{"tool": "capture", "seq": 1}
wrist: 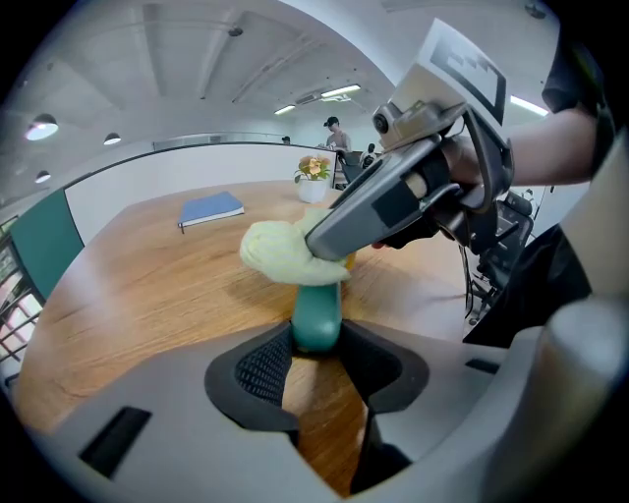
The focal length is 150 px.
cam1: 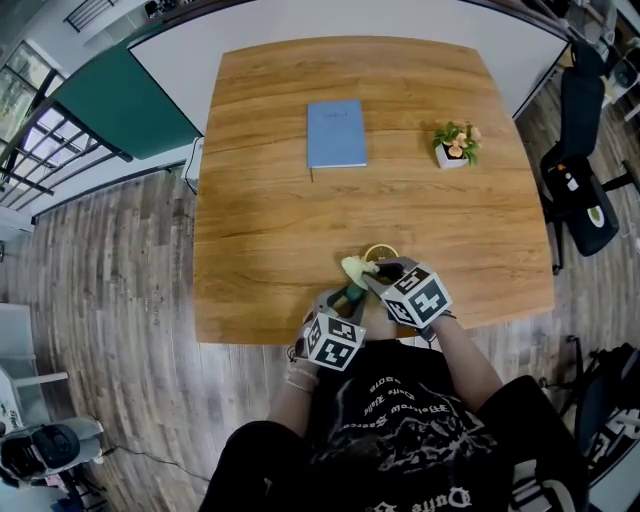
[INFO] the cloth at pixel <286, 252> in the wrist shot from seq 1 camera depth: 0.104 meters.
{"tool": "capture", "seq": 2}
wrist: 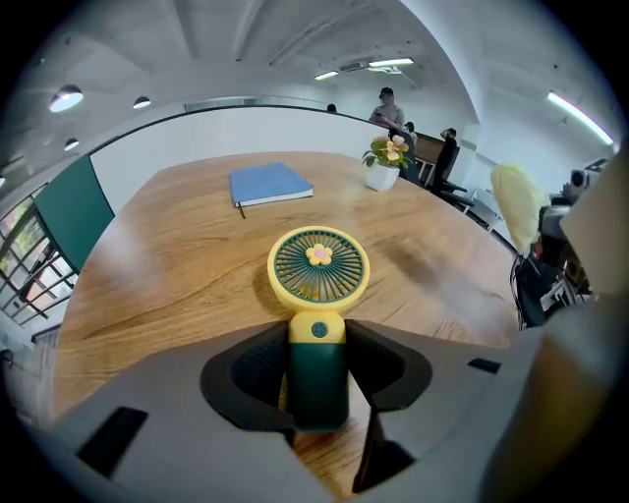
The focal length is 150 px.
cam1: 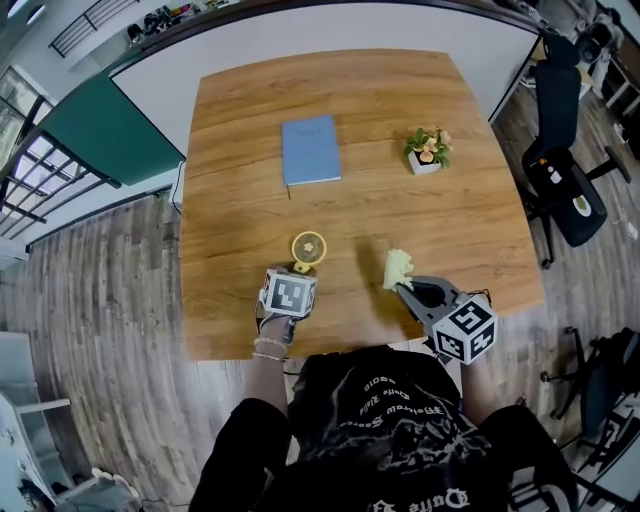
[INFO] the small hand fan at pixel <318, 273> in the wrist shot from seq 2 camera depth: 0.108 meters.
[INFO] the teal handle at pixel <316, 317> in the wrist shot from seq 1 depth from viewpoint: 0.098 meters.
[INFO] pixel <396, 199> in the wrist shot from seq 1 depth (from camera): 0.072 meters.
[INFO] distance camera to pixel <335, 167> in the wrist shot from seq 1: 1.247 meters.
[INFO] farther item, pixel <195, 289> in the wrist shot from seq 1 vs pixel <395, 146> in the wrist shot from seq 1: Pixel <195, 289> in the wrist shot from seq 1.
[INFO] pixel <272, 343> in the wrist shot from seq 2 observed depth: 0.072 meters.
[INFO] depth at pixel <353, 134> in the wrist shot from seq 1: 4.009 meters.
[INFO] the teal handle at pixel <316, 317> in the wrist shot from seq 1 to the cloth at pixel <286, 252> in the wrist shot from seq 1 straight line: 0.050 meters.
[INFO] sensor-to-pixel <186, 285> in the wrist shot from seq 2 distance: 0.122 meters.
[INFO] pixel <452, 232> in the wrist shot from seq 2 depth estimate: 0.277 meters.
